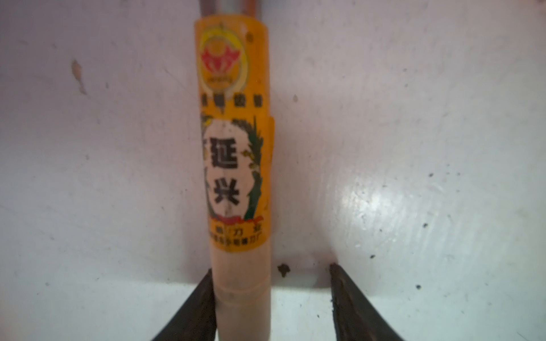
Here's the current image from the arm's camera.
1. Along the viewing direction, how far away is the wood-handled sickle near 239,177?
6cm
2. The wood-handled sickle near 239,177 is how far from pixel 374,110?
5cm
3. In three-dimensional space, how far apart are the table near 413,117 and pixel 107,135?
11cm
